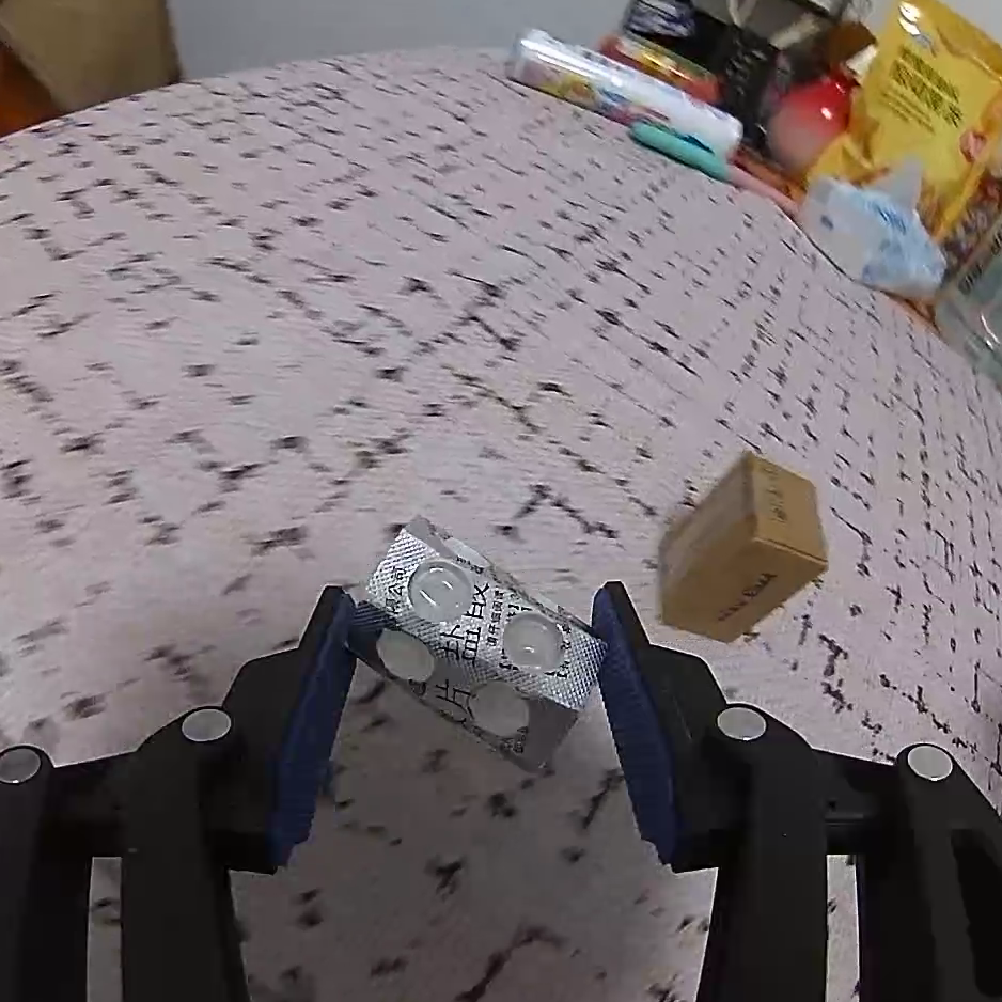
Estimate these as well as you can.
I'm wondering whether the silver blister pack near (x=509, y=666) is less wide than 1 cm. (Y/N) N.
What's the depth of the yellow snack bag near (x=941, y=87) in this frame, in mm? About 478 mm.
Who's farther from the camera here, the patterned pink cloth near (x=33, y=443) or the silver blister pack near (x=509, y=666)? The patterned pink cloth.
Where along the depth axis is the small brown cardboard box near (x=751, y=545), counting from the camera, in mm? About 151 mm.
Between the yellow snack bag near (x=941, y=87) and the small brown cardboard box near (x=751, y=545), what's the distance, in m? About 0.662 m.
